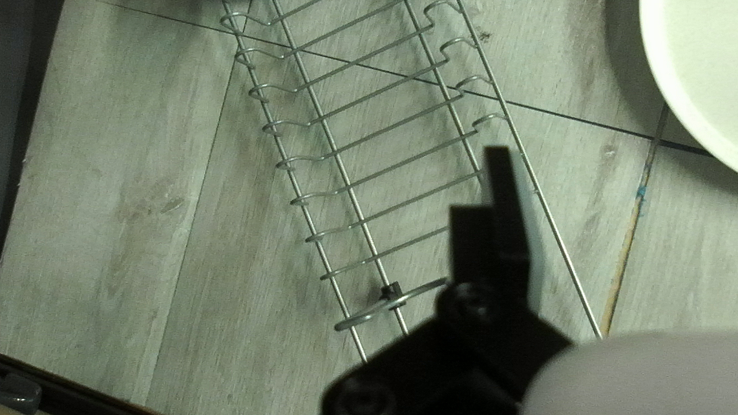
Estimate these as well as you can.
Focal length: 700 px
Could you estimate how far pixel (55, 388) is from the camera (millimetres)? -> 581 mm.
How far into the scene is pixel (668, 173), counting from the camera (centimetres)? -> 44.2 cm.
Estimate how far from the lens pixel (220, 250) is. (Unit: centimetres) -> 54.3 cm.
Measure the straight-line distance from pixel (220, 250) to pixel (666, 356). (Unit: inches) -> 19.3 in.
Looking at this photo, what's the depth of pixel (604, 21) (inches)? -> 17.8 in.
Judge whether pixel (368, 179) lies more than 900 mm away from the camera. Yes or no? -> No.
